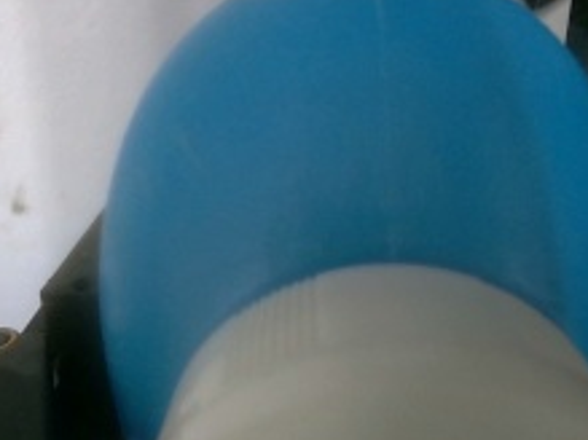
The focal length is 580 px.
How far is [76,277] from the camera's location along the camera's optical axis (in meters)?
0.098

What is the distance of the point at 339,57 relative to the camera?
3.27 inches

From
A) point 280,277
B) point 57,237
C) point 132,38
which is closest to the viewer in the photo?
point 280,277

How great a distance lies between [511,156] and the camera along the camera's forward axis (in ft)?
0.270

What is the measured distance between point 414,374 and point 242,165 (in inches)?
1.50

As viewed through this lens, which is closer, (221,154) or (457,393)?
(457,393)

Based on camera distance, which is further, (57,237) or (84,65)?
(57,237)

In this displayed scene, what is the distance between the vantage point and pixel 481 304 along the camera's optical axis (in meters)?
0.068

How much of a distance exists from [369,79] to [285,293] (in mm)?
32

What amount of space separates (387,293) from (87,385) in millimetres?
56

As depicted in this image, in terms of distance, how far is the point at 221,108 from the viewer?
0.084 meters

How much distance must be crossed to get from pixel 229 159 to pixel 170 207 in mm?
11

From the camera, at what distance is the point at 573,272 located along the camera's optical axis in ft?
0.274

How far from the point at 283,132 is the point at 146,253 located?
0.089 ft

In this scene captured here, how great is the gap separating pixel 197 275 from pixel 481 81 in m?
0.049

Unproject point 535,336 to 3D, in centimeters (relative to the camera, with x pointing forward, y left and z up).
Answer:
(6.6, -2.7, -1.3)

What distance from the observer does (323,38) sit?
8.4 centimetres

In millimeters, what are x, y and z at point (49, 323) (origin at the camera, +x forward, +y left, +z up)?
(94, 40, -17)

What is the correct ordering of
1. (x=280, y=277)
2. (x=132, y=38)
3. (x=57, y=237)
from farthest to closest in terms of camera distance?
1. (x=57, y=237)
2. (x=132, y=38)
3. (x=280, y=277)

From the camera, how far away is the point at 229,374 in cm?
6.3

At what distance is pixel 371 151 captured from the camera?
80mm

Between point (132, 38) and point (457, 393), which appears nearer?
point (457, 393)

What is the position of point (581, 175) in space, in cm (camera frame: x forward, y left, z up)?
(8.6, -4.1, 0.6)
